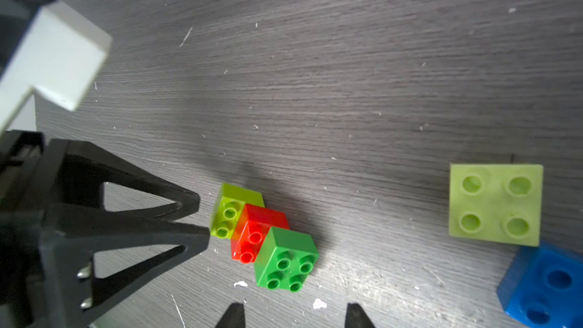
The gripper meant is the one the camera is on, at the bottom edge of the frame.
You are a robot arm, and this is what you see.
Which side of the fingers is the red lego brick at <258, 219> on, and how far over, in centimetres? Positive means right.
-2.9

Is the lime brick at <233, 195> beyond where the jaws end up after a 3cm advance along their pointing direction? Return a boolean.
True

How far forward of the tool tip is the green brick at <495, 193>, along the tool axis, in centimetres?
3.0

What is the fingertip distance to the blue brick at <581, 303>, in centimetres?
10.9

To get the green brick at <495, 193> straight ahead of the gripper, up or down in its camera view?
up

Which side would I find the green brick at <495, 193> on relative to my fingers, left or right?
right

